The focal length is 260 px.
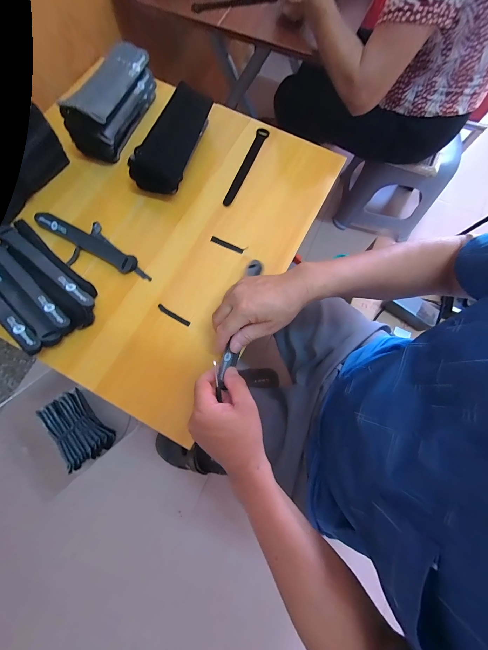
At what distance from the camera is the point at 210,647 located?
70.4 centimetres

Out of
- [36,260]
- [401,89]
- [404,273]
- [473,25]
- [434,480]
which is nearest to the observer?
[434,480]

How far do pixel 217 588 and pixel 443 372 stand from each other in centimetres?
96.8

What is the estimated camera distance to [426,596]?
0.617 ft

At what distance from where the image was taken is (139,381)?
373 millimetres

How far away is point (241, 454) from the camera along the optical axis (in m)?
0.286

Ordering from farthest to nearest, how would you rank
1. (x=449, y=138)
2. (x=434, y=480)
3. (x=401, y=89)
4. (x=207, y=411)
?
(x=449, y=138), (x=401, y=89), (x=207, y=411), (x=434, y=480)

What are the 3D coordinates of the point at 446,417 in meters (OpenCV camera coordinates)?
(0.183, 0.084, 0.232)

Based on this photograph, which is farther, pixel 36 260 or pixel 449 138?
pixel 449 138

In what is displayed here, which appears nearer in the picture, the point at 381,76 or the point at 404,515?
the point at 404,515

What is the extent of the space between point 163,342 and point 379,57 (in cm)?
62.8

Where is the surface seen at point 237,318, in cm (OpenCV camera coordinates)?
(-0.8, -0.8, 31.8)

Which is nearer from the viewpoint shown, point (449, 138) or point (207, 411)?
point (207, 411)

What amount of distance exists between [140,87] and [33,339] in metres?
0.495

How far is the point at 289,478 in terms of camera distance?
0.426m

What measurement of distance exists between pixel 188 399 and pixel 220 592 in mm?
822

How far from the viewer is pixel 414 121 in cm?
60.5

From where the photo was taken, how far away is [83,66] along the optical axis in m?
0.602

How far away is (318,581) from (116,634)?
76.9 cm

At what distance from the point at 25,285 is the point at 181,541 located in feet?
2.929

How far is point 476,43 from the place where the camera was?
476 mm

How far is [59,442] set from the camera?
2.400ft

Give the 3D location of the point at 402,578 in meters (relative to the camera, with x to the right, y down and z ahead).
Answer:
(0.132, 0.211, 0.213)
